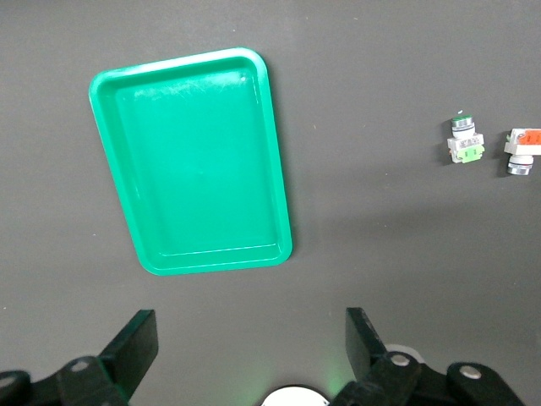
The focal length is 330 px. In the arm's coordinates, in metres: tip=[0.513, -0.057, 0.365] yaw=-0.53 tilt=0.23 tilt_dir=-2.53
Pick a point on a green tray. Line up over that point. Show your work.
Green tray: at (187, 128)
Going straight down, the gripper lands at: (288, 176)
Gap right in the image ≈ -0.155 m
Gap up in the image ≈ 0.077 m
Image right, in the arm's axes = (cos(yaw), sin(yaw)) = (cos(-0.53), sin(-0.53)) = (0.863, -0.506)
Image up, in the arm's axes = (-sin(yaw), cos(yaw)) = (0.506, 0.863)
Move = gap right × image right + gap up × image up = -0.155 × (0.863, -0.506) + 0.077 × (0.506, 0.863) = (-0.095, 0.145) m
New position = tip + move = (0.513, -0.057) + (-0.095, 0.145) = (0.418, 0.088) m
Length of the move = √((-0.095)² + 0.145²) = 0.173 m
Lined up already (within 0.02 m)? 0.173 ≥ 0.02, so no
